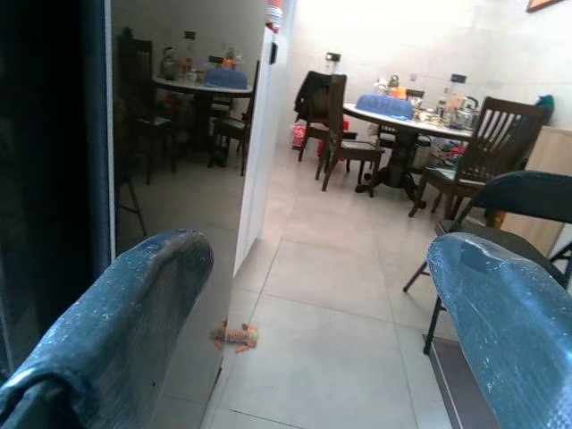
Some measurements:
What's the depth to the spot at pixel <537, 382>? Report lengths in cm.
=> ~6 cm
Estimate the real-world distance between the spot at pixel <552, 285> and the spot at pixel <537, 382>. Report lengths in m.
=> ~0.02 m
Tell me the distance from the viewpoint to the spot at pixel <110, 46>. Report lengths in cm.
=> ~23 cm
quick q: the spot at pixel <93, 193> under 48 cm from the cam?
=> Yes
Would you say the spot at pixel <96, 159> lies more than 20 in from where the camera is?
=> No
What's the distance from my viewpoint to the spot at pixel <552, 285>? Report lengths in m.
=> ~0.07 m
